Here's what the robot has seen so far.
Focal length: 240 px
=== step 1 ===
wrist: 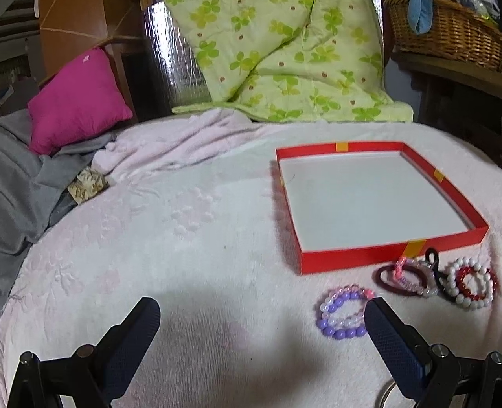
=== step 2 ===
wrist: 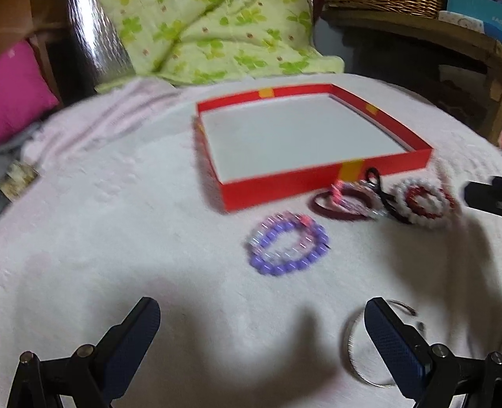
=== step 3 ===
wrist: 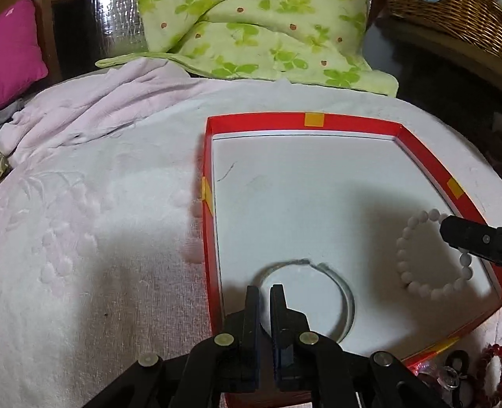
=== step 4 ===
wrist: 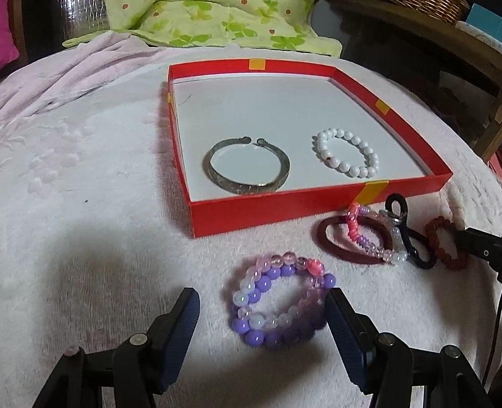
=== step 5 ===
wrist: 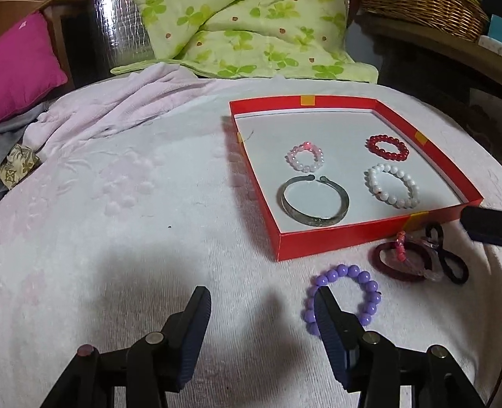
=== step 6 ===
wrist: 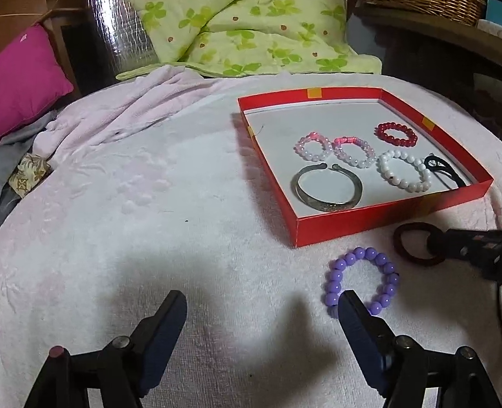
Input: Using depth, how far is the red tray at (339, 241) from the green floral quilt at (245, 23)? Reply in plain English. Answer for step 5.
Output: The red tray at (339, 241) and the green floral quilt at (245, 23) sit about 0.793 m from each other.
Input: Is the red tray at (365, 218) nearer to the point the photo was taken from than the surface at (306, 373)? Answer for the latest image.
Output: no
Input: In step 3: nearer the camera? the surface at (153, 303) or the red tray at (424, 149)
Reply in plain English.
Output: Of the two, the surface at (153, 303) and the red tray at (424, 149), the one nearest the camera is the surface at (153, 303).
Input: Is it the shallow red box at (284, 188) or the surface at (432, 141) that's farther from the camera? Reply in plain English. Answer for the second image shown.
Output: Comparing the shallow red box at (284, 188) with the surface at (432, 141), the object at greater depth is the surface at (432, 141).
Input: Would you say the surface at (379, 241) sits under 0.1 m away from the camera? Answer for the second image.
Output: no
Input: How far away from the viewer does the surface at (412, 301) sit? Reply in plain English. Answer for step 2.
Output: Measured from the camera, the surface at (412, 301) is 0.139 m away.
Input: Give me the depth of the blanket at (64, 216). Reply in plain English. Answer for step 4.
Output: The distance between the lens and the blanket at (64, 216) is 0.150 m.
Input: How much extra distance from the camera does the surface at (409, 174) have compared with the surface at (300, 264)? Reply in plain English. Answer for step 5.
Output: The front-to-back separation from the surface at (300, 264) back to the surface at (409, 174) is 0.074 m.
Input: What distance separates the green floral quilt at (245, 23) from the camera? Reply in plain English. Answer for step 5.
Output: The camera is separated from the green floral quilt at (245, 23) by 0.642 m.
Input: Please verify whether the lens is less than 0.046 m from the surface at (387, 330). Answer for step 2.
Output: no
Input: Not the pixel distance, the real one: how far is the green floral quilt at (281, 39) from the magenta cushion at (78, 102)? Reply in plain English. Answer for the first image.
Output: Between the green floral quilt at (281, 39) and the magenta cushion at (78, 102), the distance is 0.749 m.
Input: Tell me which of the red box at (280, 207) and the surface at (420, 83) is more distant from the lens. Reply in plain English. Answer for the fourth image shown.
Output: Between the red box at (280, 207) and the surface at (420, 83), the greater distance from the camera belongs to the surface at (420, 83).
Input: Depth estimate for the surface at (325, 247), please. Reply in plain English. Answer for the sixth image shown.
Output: Looking through the camera, the surface at (325, 247) is about 0.180 m away.
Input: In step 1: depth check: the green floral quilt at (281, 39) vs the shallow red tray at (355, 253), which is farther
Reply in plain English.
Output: From the camera's viewpoint, the farther of the green floral quilt at (281, 39) and the shallow red tray at (355, 253) is the green floral quilt.
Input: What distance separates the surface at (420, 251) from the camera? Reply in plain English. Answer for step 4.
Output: The z-distance from the camera to the surface at (420, 251) is 0.156 m.
